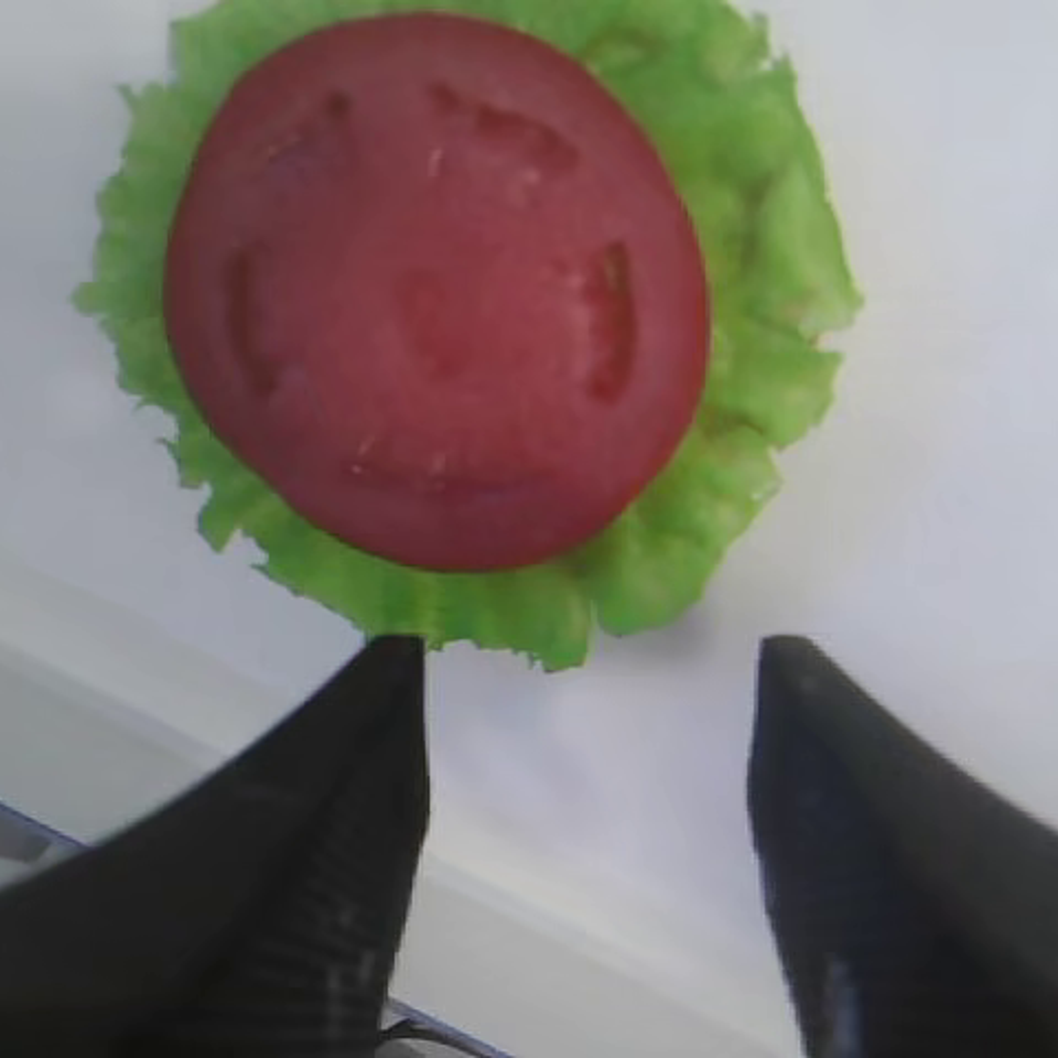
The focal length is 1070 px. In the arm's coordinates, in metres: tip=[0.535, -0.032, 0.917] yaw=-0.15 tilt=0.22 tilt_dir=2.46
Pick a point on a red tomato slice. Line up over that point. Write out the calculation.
Red tomato slice: at (437, 296)
Spot straight below the gripper: (651, 558)
Gap right in the image ≈ -0.030 m
Gap up in the image ≈ 0.043 m
Image right, in the arm's axes = (cos(yaw), sin(yaw)) = (cos(-0.15), sin(-0.15)) = (0.989, -0.149)
Image up, in the arm's axes = (-sin(yaw), cos(yaw)) = (0.149, 0.989)
Move = gap right · image right + gap up · image up = -0.030 · (0.989, -0.149) + 0.043 · (0.149, 0.989) = (-0.023, 0.047) m
Goal = tip + move = (0.535, -0.032) + (-0.023, 0.047) = (0.512, 0.015) m
Distance to move = √((-0.023)² + 0.047²) = 0.052 m
Already lined up (within 0.02 m)? 0.052 ≥ 0.02, so no
